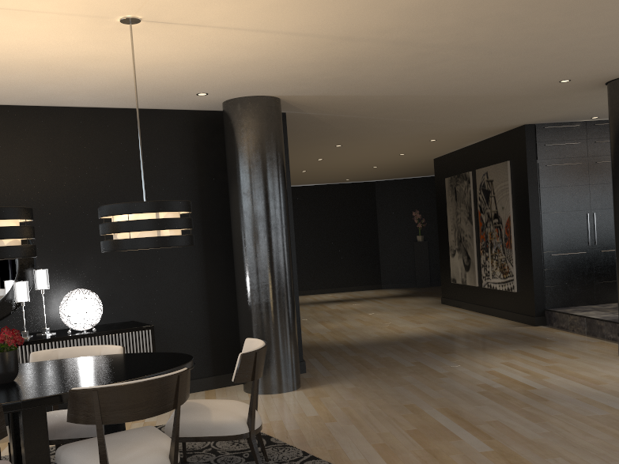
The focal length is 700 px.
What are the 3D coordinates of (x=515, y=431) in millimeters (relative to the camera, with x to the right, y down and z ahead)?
(1401, 1361, 4747)

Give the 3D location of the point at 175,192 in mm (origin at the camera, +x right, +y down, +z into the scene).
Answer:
(-1288, -377, 6659)

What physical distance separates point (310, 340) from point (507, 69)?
4813 millimetres

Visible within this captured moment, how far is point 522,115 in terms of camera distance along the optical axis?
8810 mm

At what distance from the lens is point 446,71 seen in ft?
19.9

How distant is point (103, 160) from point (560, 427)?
4386 mm

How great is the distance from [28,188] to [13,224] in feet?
8.59

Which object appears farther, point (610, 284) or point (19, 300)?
point (610, 284)

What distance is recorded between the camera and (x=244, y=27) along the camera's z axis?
14.3 ft

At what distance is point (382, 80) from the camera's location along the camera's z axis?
6.19 m

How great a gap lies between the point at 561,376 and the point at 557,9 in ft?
11.0

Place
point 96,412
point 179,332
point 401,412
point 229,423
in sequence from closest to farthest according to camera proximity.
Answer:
1. point 96,412
2. point 229,423
3. point 401,412
4. point 179,332

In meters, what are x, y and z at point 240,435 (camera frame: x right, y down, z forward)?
(-0.39, 1.16, 3.91)

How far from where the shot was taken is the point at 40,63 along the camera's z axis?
15.7 ft

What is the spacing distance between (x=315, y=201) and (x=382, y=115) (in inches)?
377

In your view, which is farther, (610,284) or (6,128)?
(610,284)

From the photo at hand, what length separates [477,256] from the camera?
1150 centimetres

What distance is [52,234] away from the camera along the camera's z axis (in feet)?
19.9

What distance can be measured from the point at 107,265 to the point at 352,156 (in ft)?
20.8

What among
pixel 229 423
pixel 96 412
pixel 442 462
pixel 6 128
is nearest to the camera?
pixel 96 412

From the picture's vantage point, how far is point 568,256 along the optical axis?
9.67 m

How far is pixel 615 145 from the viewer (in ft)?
23.1

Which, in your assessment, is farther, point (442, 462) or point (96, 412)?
point (442, 462)
